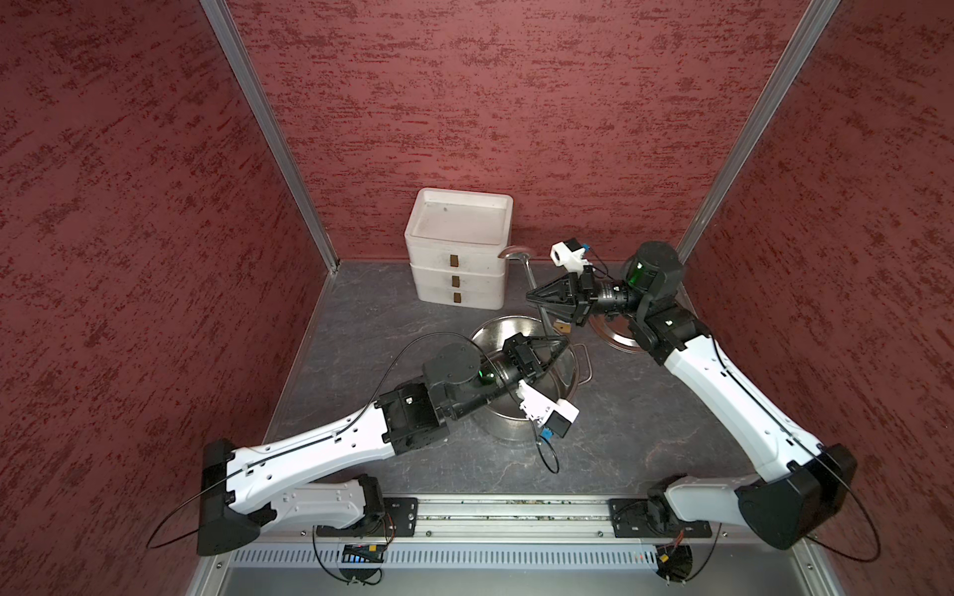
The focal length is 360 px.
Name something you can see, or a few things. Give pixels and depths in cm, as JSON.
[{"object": "white three-drawer organizer", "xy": [456, 241], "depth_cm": 93.6}]
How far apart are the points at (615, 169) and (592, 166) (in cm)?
6.8
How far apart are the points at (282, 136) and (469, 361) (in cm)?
86.1
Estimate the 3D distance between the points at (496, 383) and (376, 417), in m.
0.162
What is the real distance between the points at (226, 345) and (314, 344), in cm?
27.2
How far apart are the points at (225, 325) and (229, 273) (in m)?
0.112
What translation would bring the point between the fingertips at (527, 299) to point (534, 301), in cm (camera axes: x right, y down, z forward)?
1.0, 0.4, -1.3
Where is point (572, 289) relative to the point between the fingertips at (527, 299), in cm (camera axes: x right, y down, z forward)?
6.9, -1.5, -2.0
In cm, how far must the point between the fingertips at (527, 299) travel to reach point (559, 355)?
10.7
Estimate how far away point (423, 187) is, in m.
1.036
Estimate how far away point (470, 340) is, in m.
0.503
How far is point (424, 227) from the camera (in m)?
0.986
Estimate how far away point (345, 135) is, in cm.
92.8
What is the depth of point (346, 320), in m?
1.079
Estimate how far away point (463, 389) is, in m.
0.419
